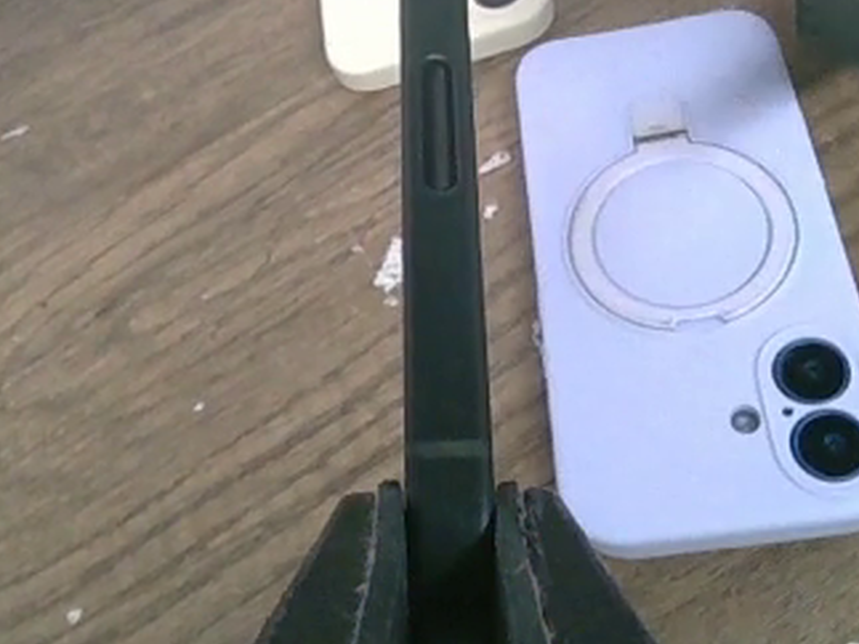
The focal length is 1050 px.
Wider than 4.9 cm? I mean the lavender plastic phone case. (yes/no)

Yes

